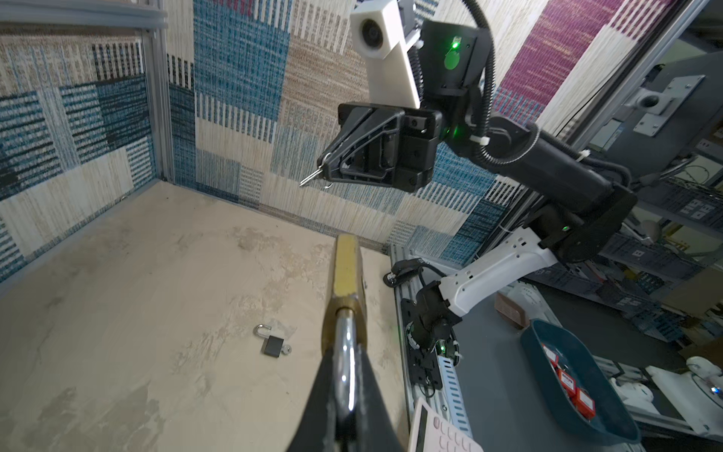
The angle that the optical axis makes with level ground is 34°.
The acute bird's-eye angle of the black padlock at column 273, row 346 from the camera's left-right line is 21°.
